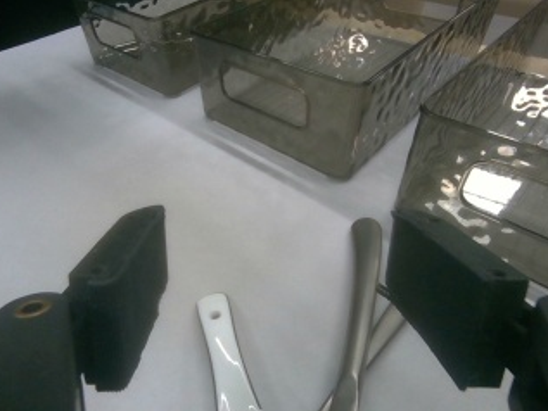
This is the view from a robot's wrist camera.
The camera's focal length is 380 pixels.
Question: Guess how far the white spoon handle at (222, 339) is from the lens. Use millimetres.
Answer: 188 mm

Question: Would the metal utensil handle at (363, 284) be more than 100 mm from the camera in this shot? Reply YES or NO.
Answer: YES

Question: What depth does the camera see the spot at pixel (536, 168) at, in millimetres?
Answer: 181 mm

